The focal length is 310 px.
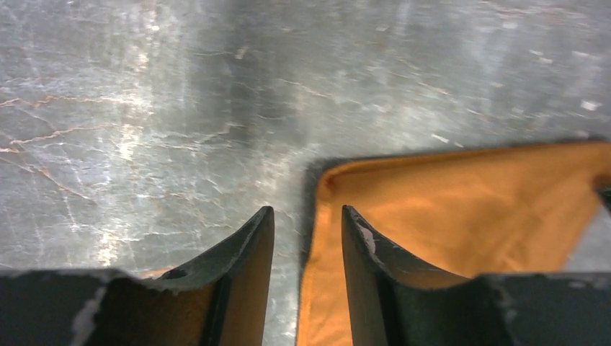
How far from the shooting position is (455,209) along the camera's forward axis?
22.8cm

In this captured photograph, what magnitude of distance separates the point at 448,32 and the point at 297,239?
0.153 metres

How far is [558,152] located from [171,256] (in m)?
0.283

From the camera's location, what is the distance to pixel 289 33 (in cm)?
14.6

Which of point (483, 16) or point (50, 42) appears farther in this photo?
point (483, 16)

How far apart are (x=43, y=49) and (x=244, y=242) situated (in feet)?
0.382

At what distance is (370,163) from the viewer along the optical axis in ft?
0.639

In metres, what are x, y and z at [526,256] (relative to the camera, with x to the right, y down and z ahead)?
(0.198, 0.075, 0.283)

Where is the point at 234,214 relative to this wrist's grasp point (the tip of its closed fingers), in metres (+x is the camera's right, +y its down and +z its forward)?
(-0.044, 0.006, 0.039)

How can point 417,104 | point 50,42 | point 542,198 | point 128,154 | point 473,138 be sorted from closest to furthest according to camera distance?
point 50,42, point 128,154, point 417,104, point 473,138, point 542,198

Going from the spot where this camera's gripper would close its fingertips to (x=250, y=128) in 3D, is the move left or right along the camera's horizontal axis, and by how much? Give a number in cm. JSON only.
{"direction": "left", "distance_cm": 3.0}

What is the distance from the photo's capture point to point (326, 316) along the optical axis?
26.0 centimetres

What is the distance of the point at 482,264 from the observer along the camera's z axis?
27.0 cm

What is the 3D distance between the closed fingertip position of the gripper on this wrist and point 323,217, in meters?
0.059

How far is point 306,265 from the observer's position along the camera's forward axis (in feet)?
0.738

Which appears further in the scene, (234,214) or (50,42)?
(234,214)

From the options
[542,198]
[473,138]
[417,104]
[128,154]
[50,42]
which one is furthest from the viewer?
[542,198]

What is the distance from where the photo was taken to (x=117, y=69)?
135 mm

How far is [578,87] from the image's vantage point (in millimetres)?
209

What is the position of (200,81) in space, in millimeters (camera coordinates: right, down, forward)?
(-52, -43, 146)

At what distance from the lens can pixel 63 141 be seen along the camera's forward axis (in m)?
0.143

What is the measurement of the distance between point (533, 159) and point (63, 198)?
300 millimetres

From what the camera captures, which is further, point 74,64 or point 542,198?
point 542,198

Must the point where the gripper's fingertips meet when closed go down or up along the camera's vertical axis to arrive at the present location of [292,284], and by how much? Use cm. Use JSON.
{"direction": "down", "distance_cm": 6.3}

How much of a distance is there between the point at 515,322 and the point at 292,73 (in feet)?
0.472

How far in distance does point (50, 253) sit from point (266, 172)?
4.94 inches

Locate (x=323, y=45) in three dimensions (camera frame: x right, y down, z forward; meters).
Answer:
(0.007, -0.063, 0.153)
